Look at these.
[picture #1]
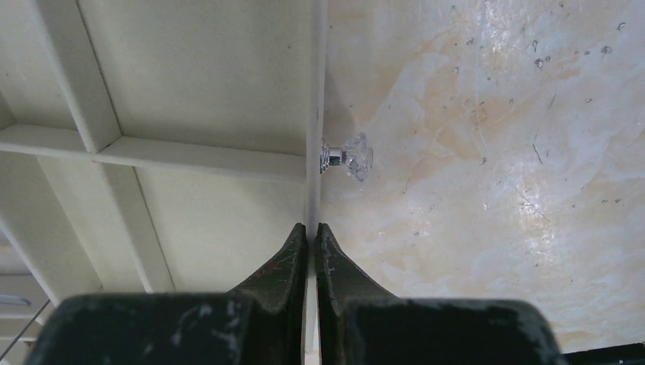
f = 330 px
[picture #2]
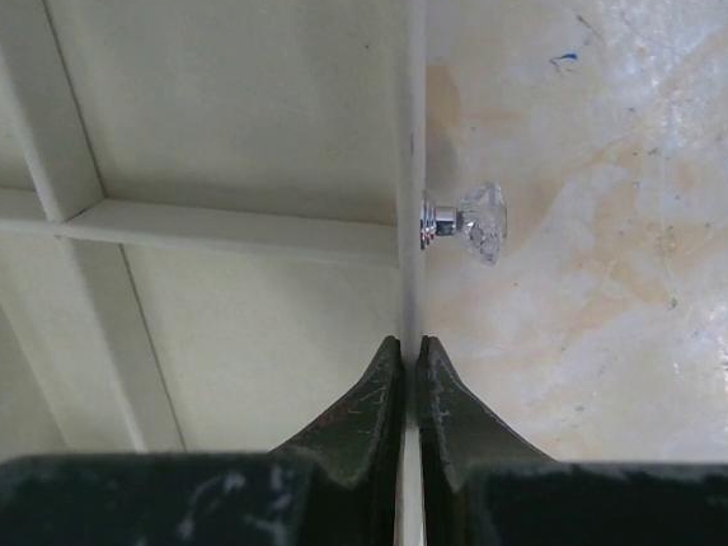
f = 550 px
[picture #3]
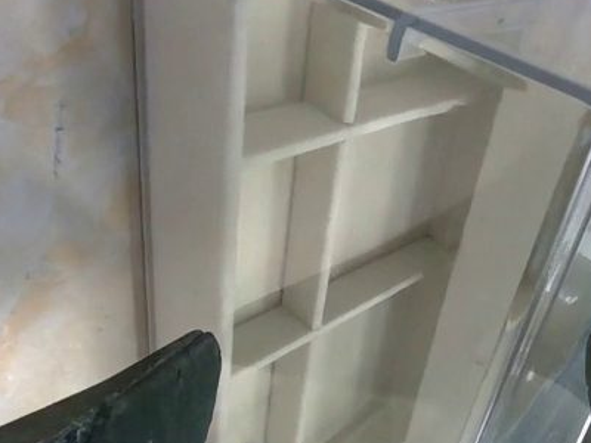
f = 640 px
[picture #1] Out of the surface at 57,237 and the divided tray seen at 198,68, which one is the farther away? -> the surface at 57,237
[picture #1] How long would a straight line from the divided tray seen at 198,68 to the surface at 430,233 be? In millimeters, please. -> 133 mm
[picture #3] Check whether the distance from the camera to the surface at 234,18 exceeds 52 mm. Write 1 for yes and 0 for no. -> 1
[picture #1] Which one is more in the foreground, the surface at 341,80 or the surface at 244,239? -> the surface at 341,80
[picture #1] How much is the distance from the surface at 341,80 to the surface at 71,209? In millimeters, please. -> 151 mm
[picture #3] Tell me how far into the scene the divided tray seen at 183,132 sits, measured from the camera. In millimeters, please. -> 145 mm
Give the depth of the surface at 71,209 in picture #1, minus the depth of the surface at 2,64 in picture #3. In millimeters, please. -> 33 mm
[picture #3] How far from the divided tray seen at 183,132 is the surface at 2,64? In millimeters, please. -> 35 mm
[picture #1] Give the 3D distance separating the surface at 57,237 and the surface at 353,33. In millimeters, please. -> 175 mm
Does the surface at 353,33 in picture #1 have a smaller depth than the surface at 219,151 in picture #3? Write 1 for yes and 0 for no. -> 1
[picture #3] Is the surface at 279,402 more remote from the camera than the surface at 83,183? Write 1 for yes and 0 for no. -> 1
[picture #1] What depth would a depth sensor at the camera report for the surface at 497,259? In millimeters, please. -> 179 mm
